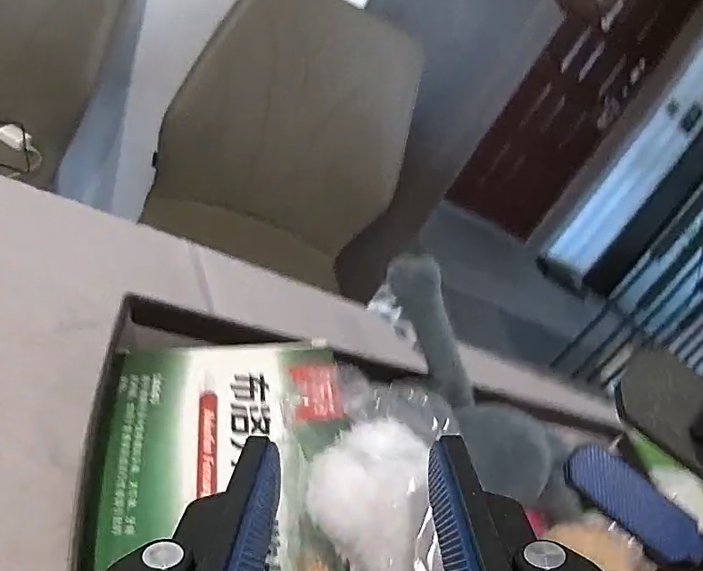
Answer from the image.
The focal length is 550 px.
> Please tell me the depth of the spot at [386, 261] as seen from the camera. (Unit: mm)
1396 mm
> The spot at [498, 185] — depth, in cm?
314.0 cm
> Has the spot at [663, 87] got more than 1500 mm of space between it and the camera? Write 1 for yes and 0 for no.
1
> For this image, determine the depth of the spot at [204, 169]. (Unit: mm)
997 mm
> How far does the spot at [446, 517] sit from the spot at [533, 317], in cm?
266.1 cm
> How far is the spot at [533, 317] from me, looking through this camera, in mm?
2606 mm
